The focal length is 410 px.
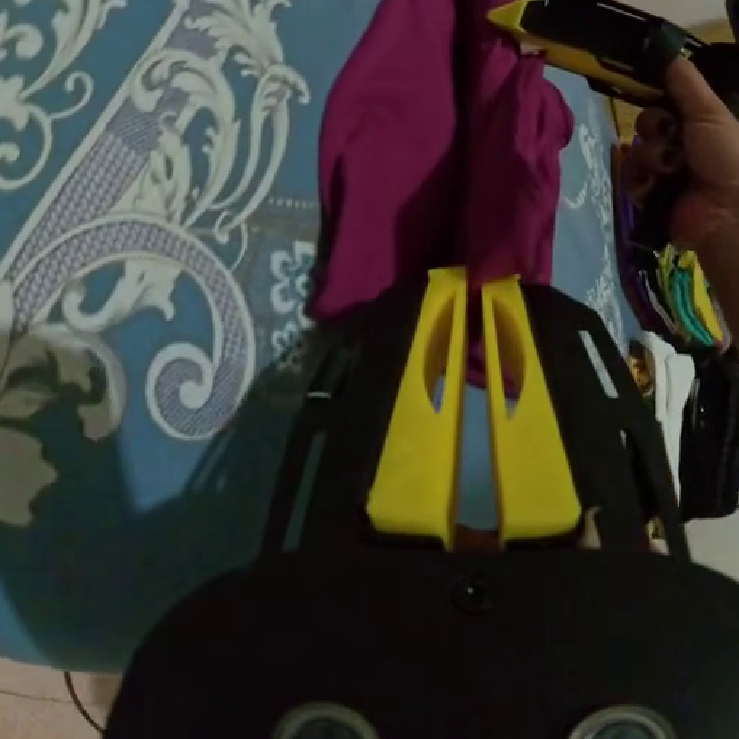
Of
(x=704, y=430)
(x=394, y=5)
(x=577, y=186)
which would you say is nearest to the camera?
(x=394, y=5)

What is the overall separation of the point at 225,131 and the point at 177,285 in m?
0.091

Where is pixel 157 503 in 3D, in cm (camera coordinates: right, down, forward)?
(-9.9, 6.4, 17.8)

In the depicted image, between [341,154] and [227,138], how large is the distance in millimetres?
84

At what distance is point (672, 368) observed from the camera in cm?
86.7

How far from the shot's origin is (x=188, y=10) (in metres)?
0.170

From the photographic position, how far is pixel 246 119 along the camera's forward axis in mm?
209

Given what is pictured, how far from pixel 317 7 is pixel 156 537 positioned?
0.355 metres

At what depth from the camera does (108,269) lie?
0.164 m

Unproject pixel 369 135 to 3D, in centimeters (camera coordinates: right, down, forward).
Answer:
(-0.7, -16.4, 26.2)

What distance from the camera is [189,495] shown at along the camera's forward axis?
0.190 metres

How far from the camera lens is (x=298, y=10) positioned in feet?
0.735

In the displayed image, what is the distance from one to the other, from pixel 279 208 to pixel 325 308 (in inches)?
2.58

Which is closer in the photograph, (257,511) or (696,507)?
(257,511)

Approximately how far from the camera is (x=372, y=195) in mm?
257

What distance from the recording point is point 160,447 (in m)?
0.181

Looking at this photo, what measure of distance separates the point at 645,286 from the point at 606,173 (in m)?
0.346

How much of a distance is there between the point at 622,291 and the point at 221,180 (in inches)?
39.17

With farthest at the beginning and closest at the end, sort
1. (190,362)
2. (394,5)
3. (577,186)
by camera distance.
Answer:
1. (577,186)
2. (394,5)
3. (190,362)

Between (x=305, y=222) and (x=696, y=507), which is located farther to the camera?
(x=696, y=507)

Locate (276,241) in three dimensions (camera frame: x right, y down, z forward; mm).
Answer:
(-56, -71, 230)

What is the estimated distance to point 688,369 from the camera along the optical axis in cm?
99.0
